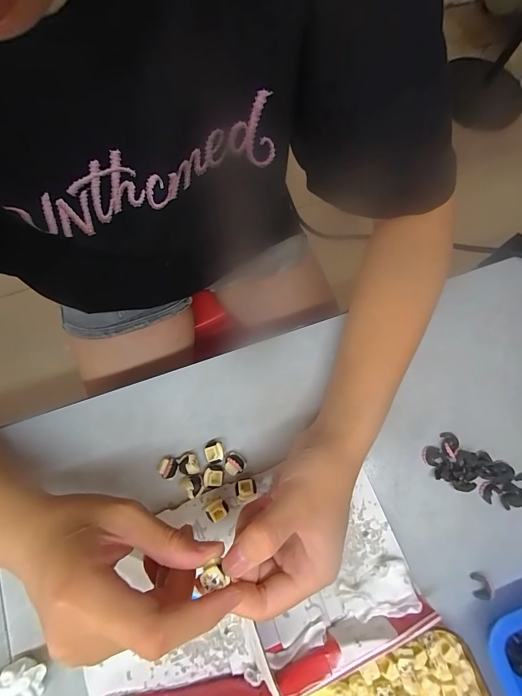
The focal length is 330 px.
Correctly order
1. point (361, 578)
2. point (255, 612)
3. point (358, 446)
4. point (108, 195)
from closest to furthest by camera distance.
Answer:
point (255, 612)
point (358, 446)
point (361, 578)
point (108, 195)

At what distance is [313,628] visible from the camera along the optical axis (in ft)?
0.76

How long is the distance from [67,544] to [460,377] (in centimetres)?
31.6

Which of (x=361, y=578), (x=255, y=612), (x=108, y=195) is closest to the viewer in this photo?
(x=255, y=612)

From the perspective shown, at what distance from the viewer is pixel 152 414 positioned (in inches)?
10.95

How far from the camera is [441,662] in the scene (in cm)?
22.8

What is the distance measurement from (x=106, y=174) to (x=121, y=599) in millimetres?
276

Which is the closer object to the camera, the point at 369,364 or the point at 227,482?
the point at 369,364

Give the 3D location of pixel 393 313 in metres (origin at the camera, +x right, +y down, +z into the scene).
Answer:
(0.098, -0.026, 0.245)

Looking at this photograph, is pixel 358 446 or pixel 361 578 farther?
pixel 361 578

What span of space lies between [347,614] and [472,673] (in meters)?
0.09

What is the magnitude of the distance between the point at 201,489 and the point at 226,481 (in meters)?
0.02

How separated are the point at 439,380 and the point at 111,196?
1.076 feet

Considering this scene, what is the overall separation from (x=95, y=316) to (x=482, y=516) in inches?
18.47

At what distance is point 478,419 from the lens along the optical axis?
284 mm

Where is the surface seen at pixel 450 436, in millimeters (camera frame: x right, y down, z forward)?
(160, 75, 279)

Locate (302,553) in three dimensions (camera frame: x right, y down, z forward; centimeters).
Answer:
(2.4, 12.1, 19.5)

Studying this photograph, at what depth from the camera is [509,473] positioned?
273mm

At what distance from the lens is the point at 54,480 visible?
25.6 centimetres

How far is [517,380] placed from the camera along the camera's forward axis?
0.30m

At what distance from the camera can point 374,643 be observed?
0.711 feet

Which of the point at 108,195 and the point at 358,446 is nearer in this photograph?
the point at 358,446

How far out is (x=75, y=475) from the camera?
260mm
